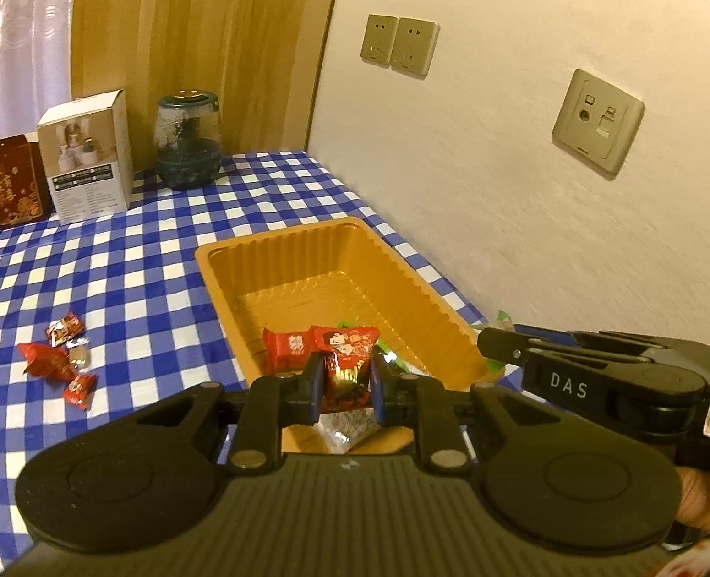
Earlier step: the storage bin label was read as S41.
Q: Depth reading at pixel column 436, row 24 (mm)? Spell it out.
A: three hundred sixty-two millimetres
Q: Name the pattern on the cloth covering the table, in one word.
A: Checkered
Q: Between the orange plastic tray at pixel column 313, row 254 and the white box at pixel column 86, row 158, how far is it (mm)? Spell it out.
A: three hundred eighty-five millimetres
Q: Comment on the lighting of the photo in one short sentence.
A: The scene is lit well enough to see clearly, with a warm tone on the wall.
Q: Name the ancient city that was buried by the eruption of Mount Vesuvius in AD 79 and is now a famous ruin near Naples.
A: Pompeii
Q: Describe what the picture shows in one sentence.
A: A black gripper holds a red wrapped item over an orange-yellow plastic tray on a table, with more small wrapped items lying to the left.
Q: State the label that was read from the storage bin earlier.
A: S41
